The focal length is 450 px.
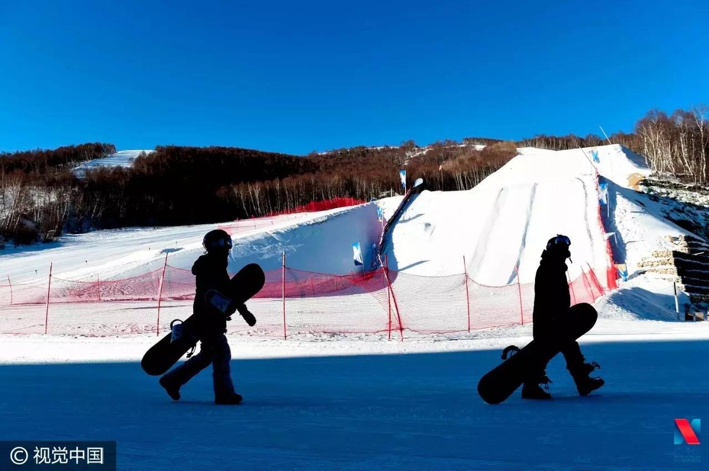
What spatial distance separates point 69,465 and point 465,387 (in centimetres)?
356

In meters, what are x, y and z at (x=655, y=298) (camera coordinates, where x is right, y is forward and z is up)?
(9.92, 14.81, -2.08)

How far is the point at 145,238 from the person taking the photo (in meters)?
34.8

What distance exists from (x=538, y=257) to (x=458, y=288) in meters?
5.27

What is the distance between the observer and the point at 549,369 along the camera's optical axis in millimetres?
5766

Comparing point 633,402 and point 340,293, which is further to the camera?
point 340,293

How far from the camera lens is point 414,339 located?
10484mm

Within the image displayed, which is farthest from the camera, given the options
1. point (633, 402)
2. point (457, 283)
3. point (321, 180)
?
point (321, 180)

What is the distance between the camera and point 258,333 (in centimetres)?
1168

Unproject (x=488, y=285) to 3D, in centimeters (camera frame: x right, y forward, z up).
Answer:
(607, 2030, -225)

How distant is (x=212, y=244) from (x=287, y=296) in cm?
1490

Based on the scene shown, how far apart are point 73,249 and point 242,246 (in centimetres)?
1473

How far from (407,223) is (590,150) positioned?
68.8 feet

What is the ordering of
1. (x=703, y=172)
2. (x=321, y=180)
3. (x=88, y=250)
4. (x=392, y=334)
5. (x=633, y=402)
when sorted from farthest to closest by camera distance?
(x=321, y=180)
(x=703, y=172)
(x=88, y=250)
(x=392, y=334)
(x=633, y=402)

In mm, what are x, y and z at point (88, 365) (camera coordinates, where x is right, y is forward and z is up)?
(-4367, 7375, -2127)

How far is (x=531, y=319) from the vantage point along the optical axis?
1348 centimetres

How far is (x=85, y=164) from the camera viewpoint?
75.9 meters

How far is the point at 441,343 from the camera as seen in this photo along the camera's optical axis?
948 centimetres

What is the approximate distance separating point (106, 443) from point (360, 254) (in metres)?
23.5

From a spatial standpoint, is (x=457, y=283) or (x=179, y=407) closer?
(x=179, y=407)

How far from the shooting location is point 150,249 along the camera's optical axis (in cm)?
2700

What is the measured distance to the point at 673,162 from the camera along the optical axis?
4488 cm

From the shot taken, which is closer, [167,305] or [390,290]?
[390,290]
